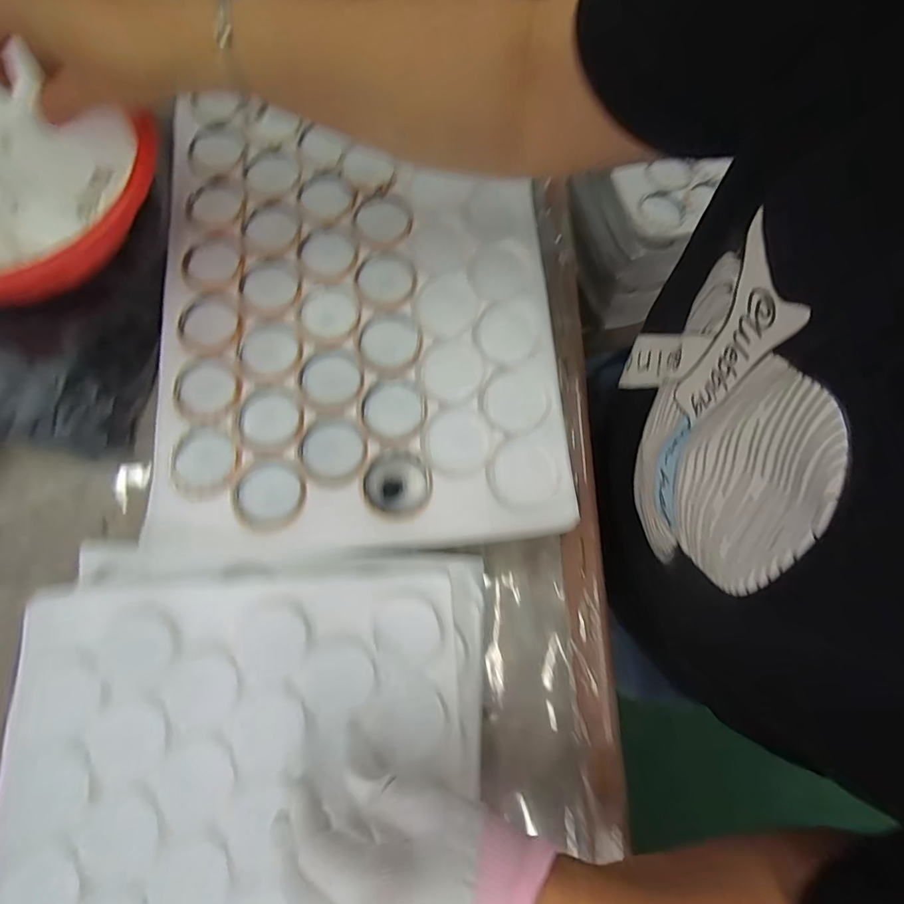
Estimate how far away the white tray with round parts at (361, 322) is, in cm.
37.8
